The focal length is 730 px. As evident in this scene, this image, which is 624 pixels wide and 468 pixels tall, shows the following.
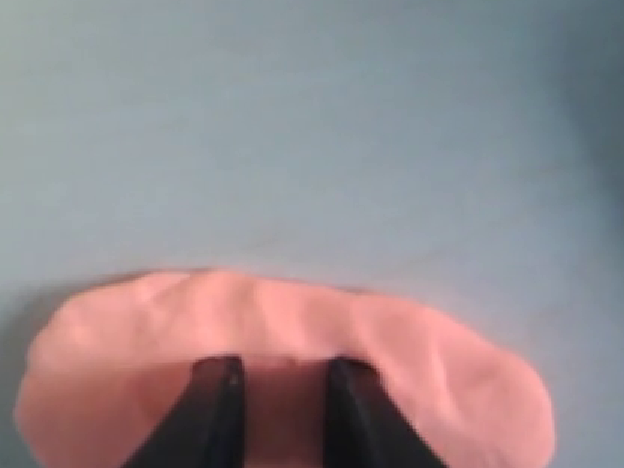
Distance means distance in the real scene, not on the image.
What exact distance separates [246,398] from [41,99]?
5.8 centimetres

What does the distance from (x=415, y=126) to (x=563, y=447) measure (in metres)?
0.06

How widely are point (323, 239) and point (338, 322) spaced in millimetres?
13

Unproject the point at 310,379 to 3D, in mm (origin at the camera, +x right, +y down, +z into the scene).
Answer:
(0, 23, 117)

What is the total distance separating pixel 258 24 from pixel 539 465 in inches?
3.20

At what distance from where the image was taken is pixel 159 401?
11.9 centimetres

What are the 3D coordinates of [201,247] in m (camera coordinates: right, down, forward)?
(-0.018, 0.002, 0.121)

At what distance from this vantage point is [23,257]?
0.410 ft

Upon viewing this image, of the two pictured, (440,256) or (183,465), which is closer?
(183,465)

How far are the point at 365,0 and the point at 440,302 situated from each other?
49 mm

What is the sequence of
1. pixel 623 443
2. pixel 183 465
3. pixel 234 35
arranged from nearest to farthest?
pixel 183 465 → pixel 234 35 → pixel 623 443

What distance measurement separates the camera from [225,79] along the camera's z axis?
4.35 inches

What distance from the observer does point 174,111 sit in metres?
0.11

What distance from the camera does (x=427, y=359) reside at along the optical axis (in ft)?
0.38

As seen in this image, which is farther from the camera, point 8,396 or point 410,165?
point 8,396

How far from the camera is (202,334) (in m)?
0.12

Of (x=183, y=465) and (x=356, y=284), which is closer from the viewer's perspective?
(x=183, y=465)

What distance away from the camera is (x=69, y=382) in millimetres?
120

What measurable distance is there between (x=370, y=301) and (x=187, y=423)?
3.8 centimetres

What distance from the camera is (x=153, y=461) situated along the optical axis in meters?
0.08

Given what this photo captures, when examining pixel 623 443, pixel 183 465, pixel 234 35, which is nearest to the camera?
pixel 183 465

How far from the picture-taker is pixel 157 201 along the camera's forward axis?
4.68 inches

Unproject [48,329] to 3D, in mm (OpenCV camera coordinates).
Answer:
(-43, 16, 120)
